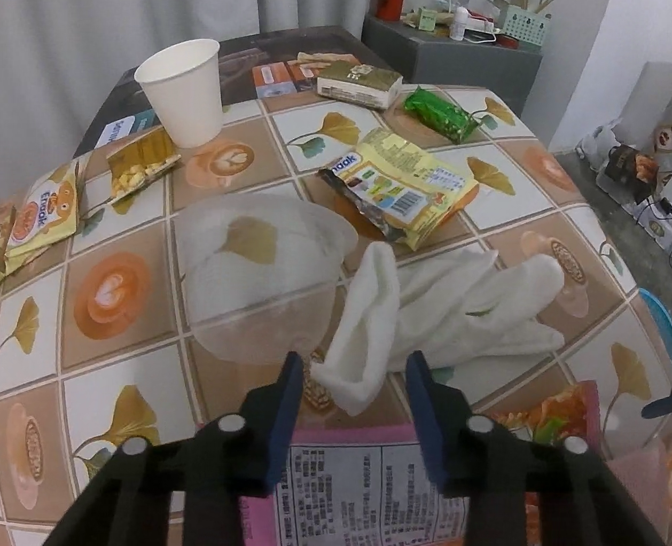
Which is the far one, point (296, 366) or point (335, 78)?
Answer: That's point (335, 78).
Is the camera more than 10 inches away from point (628, 220)?
Answer: Yes.
How far does point (127, 453) lie from the point of view of this shot in inches?
Answer: Close to 2.4 inches.
